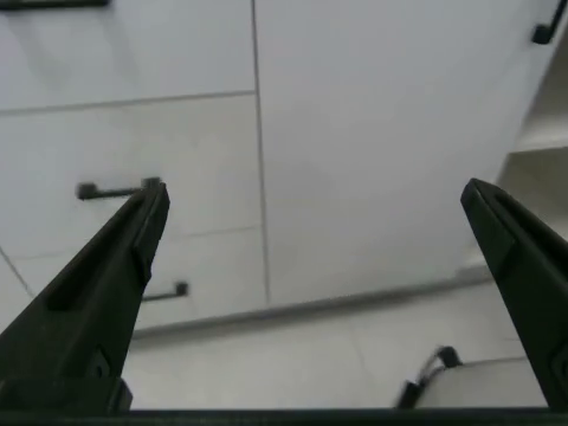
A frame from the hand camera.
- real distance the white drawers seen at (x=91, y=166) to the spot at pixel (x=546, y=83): 87.9 cm
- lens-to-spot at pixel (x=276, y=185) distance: 56.4 cm
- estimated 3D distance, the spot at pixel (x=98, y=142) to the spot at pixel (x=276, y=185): 23.6 cm
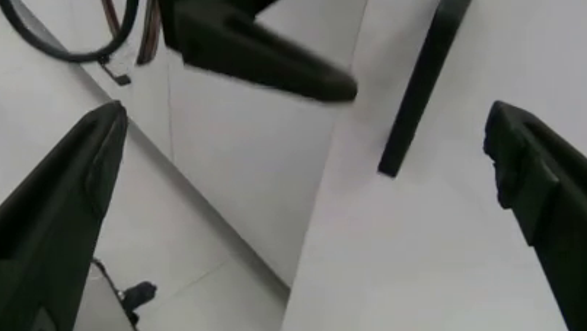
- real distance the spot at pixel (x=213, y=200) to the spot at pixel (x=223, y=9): 66.8 cm
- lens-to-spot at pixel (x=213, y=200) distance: 82.3 cm
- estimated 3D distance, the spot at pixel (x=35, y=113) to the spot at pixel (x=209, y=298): 62.9 cm
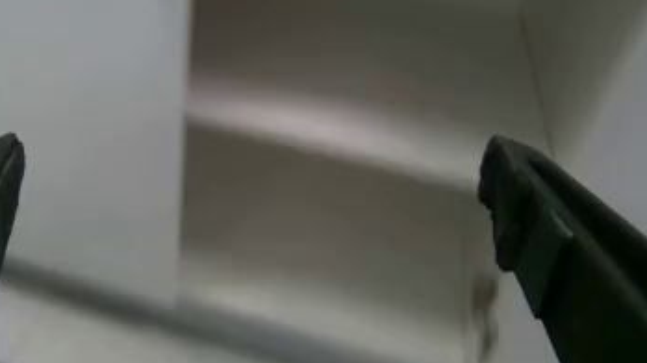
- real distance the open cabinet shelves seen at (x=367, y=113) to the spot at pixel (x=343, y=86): 5.7 cm
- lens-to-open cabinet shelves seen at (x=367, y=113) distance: 64.9 cm
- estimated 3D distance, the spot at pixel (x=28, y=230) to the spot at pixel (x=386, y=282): 48.7 cm
